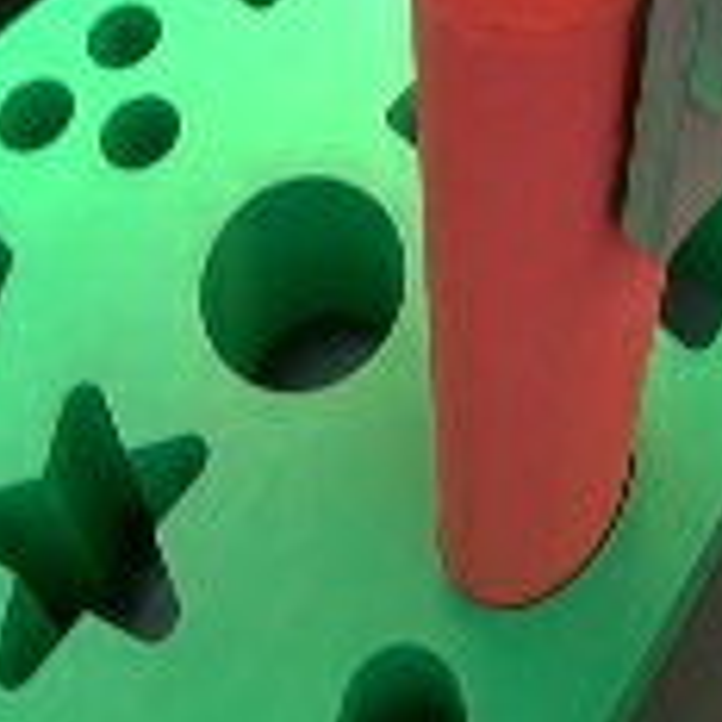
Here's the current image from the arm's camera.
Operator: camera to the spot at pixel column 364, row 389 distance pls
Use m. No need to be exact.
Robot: about 0.24 meters
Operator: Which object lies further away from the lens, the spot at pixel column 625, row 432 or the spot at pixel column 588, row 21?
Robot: the spot at pixel column 625, row 432
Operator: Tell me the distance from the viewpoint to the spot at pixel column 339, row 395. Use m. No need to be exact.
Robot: about 0.24 meters
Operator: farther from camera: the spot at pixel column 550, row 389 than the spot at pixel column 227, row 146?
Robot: no
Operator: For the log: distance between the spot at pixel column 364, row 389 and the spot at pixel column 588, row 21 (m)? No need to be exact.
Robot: about 0.14 meters
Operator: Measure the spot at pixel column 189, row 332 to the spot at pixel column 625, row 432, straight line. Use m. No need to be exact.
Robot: about 0.12 meters
